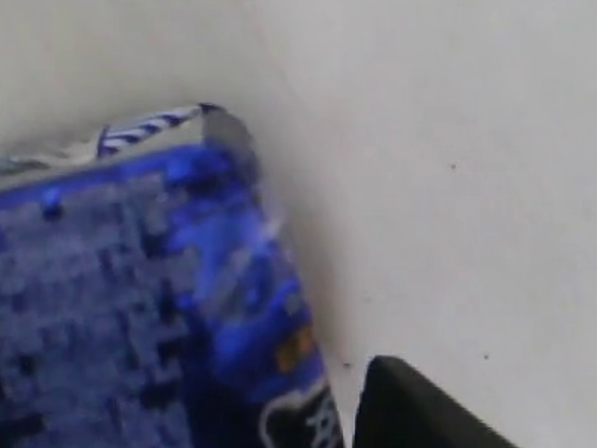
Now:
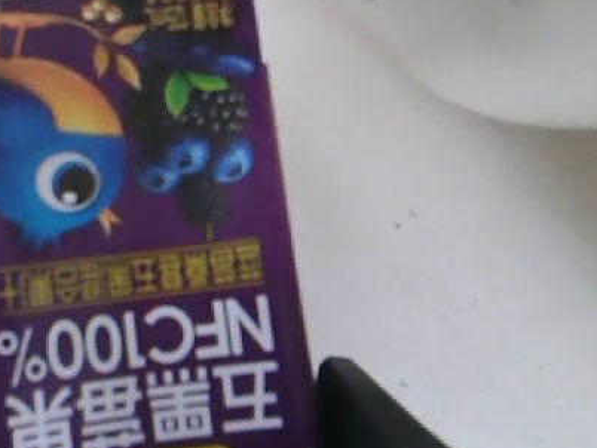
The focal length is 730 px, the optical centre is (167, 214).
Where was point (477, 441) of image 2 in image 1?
out of view
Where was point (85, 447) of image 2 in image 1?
moved
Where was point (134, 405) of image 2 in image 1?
moved
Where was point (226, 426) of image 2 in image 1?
moved
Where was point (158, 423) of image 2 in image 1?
moved
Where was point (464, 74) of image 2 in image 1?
out of view
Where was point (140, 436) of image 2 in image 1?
moved
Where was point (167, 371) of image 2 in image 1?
moved
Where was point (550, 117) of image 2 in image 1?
out of view
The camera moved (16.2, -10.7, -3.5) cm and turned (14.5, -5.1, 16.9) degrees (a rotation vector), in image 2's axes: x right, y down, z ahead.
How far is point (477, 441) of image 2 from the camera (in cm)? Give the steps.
Same point in image 1: out of view, so can't triangulate
Estimated depth ≈ 14.1 cm
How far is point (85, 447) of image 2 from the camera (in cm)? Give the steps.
Same point in image 1: it moved, so can't triangulate
Estimated depth ≈ 6.9 cm
